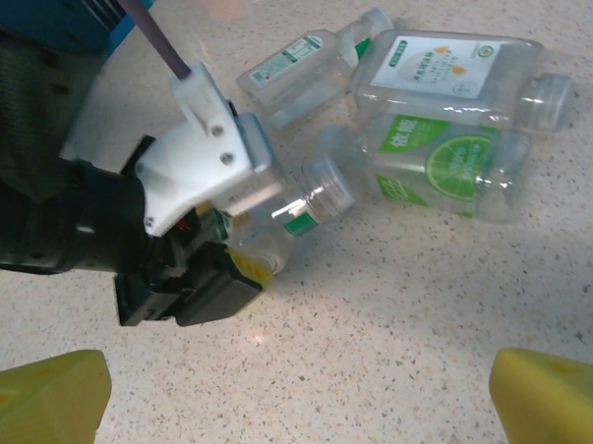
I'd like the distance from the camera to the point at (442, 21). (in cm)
40.8 centimeters
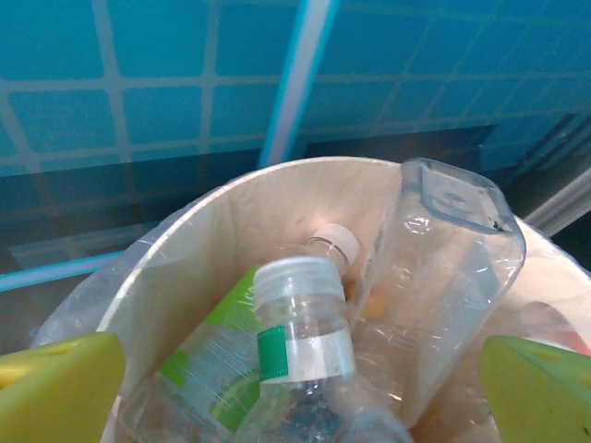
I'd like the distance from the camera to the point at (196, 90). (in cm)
15.6 centimeters
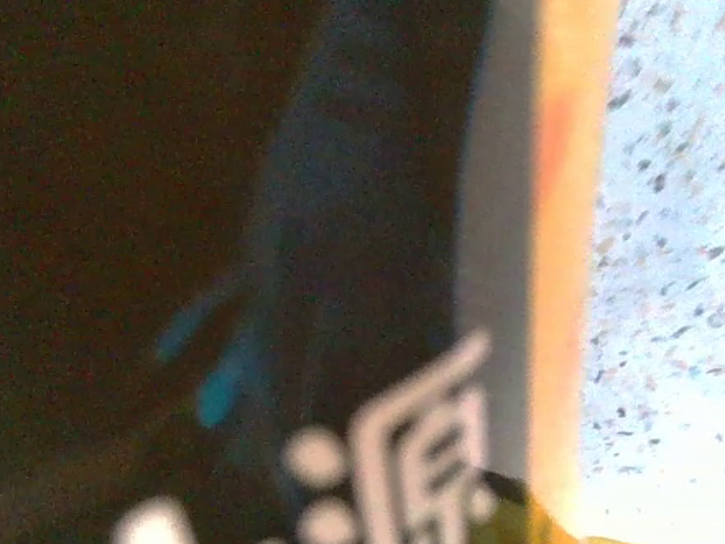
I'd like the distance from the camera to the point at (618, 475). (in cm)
13.6 centimeters
